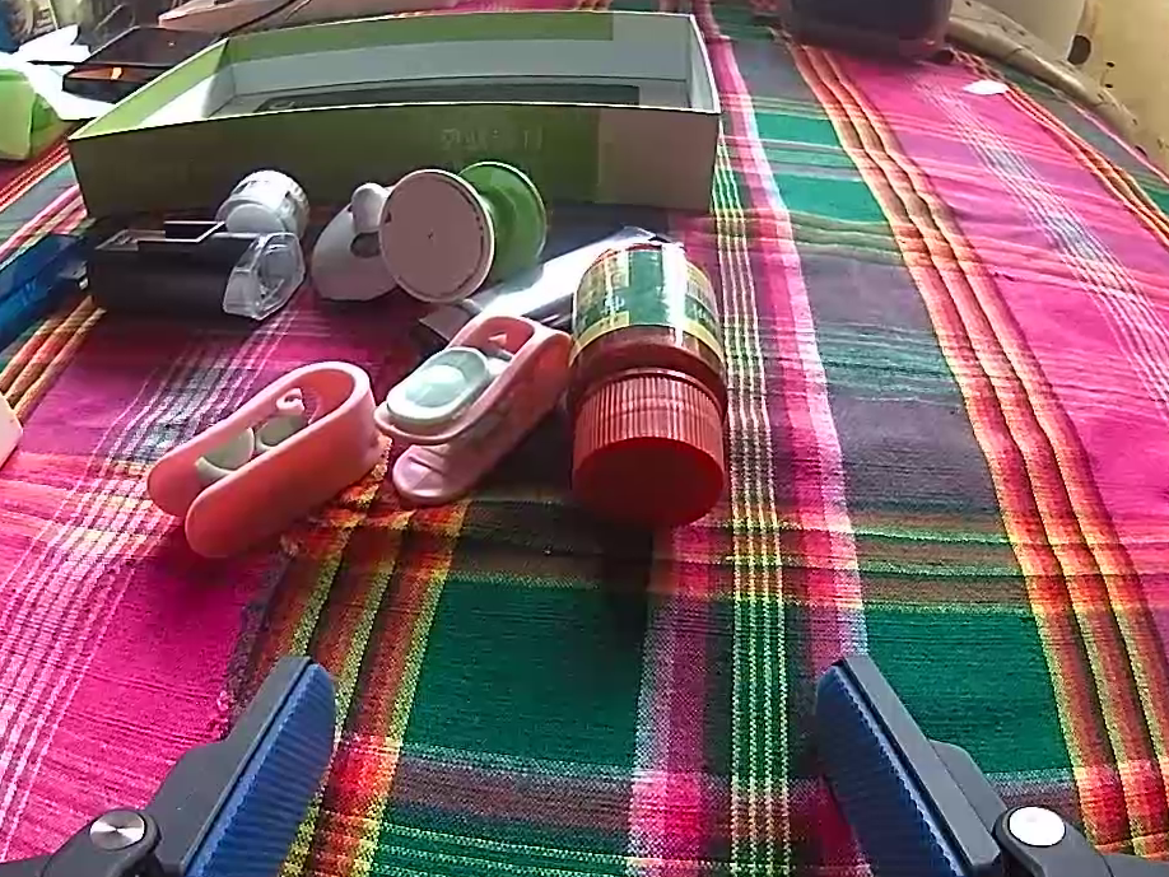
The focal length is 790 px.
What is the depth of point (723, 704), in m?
0.122
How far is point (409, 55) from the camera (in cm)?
34.2
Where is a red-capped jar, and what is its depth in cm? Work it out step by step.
Location: (647, 386)
Opposite edges: (569, 383), (725, 383)
Size in the image = 725 − 569 = 156 px
Physical size ≈ 2.9 cm
Depth = focal length × physical size / size in the image = 790 × 2.9 / 156 = 14.7 cm
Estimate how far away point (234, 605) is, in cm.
13.5
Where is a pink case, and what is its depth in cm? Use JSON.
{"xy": [335, 448], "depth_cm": 14.7}
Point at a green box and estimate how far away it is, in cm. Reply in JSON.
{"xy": [590, 115], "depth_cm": 22.5}
